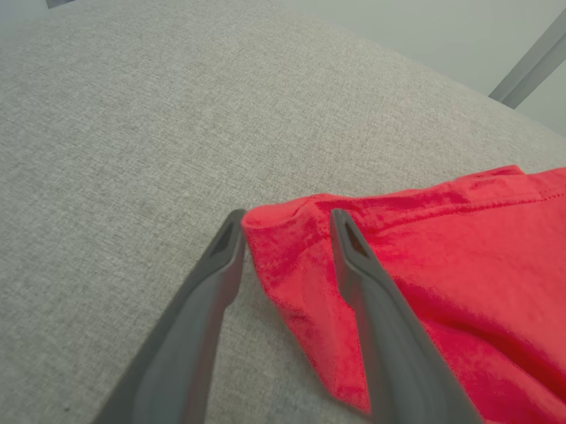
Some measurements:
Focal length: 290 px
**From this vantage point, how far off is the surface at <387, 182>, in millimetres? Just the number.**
176

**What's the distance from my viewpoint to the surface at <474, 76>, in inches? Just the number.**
22

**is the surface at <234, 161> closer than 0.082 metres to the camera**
no

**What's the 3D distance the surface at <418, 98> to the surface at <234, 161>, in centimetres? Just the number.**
19

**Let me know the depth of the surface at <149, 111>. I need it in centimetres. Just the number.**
17

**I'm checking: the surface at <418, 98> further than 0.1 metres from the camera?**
yes

